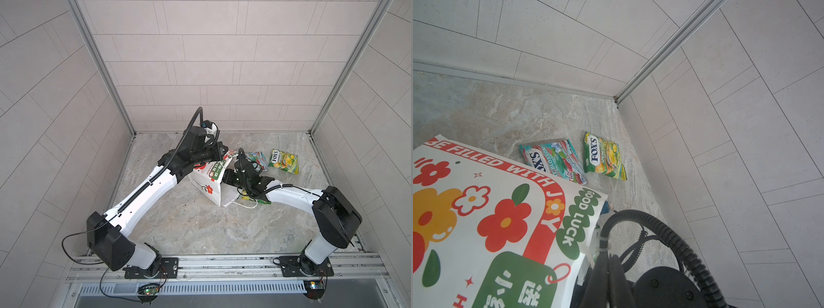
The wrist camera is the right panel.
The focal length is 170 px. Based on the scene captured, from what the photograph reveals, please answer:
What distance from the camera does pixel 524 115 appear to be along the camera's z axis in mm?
453

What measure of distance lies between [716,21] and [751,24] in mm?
98

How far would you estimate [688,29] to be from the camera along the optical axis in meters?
0.63

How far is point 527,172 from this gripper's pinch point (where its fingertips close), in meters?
0.13

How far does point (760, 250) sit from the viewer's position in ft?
1.85

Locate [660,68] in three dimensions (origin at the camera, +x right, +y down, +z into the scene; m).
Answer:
(0.161, -0.315, 0.718)

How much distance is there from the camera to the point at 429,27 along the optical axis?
318mm

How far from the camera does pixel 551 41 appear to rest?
0.46 m

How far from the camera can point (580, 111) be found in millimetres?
614

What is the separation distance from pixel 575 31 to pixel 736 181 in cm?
64.7

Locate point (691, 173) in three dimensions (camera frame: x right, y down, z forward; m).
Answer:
(0.275, 0.071, 0.676)

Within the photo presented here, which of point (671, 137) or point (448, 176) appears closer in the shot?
point (448, 176)

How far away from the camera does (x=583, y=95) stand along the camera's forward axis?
2.180 feet

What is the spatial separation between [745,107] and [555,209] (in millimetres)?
630

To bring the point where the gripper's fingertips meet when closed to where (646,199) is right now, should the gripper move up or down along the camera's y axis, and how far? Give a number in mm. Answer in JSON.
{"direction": "down", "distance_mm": 110}

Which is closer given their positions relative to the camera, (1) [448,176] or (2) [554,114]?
(1) [448,176]

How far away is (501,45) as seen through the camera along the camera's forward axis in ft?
1.34

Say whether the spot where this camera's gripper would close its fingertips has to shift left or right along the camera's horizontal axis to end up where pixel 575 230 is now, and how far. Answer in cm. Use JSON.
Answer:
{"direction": "left", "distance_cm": 2.8}

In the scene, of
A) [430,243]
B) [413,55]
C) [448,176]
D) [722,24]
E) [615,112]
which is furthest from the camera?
[615,112]

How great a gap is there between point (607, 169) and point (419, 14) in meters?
0.51

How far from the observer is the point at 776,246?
539 mm

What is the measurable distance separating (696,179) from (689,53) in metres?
0.43

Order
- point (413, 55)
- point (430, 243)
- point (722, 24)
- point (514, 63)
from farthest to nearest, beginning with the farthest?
point (722, 24) > point (514, 63) > point (413, 55) > point (430, 243)

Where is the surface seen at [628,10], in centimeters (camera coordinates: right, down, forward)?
(2.5, -36.0, 48.7)

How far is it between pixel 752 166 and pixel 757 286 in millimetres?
370

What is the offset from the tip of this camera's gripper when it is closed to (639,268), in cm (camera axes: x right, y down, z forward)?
(6.7, 25.9, 40.6)

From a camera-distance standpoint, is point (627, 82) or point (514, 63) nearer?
point (514, 63)
